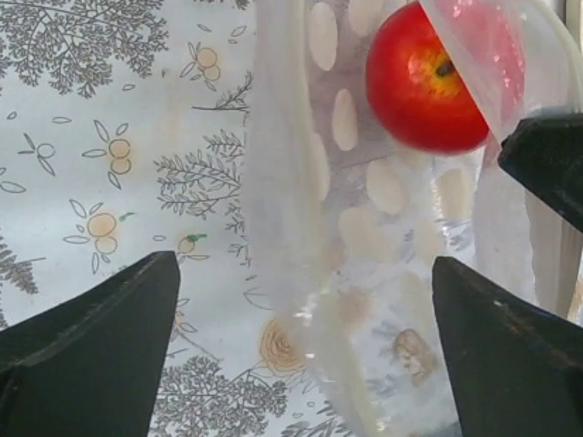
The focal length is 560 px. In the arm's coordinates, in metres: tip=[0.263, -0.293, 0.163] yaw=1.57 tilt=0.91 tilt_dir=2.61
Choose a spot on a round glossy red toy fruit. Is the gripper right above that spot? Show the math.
Round glossy red toy fruit: pixel (421, 100)
Going straight down, the gripper lands at: (146, 206)
Offset right in the image ≈ 0.109 m
Offset up in the image ≈ 0.051 m
Image right, in the arm's axes = (cos(yaw), sin(yaw)) = (cos(1.57), sin(1.57)) = (0.001, 1.000)
Image up, in the arm's axes = (-sin(yaw), cos(yaw)) = (-1.000, 0.001)
Move = offset right * image right + offset up * image up = 0.109 * (0.001, 1.000) + 0.051 * (-1.000, 0.001) = (-0.051, 0.109) m
Goal = tip + move = (0.263, -0.293) + (-0.051, 0.109) = (0.212, -0.184) m
Length of the move = sqrt((-0.051)^2 + 0.109^2) = 0.120 m
Lined up (within 0.02 m)? 0.120 >= 0.02, so no
